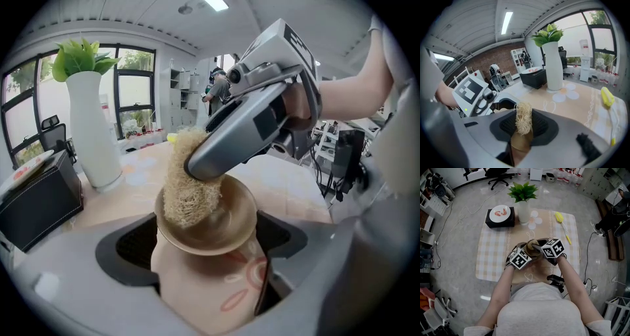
[INFO] the surface at [170, 104] distance to camera (m): 1.81
[INFO] the surface at [132, 112] distance to camera (m): 1.76
[INFO] the surface at [227, 206] distance to camera (m): 0.14
[INFO] the surface at [166, 148] distance to camera (m): 0.34
[INFO] the surface at [190, 104] distance to camera (m): 2.25
